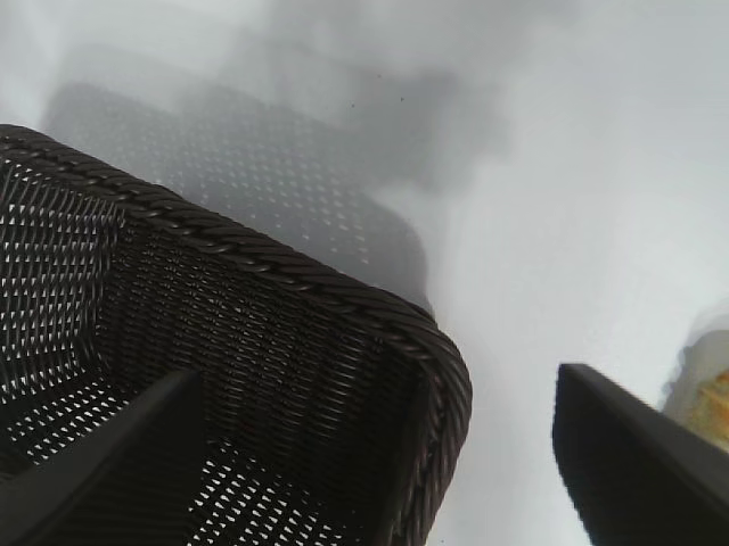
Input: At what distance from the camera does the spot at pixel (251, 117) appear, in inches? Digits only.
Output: 15.0
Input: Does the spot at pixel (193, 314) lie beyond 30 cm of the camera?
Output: Yes
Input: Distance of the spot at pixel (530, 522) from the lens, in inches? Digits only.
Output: 13.1
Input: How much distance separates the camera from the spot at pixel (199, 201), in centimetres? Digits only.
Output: 39.1
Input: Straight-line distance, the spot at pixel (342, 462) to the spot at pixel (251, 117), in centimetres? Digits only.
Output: 22.7
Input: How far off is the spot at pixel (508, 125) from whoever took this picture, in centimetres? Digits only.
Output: 33.6
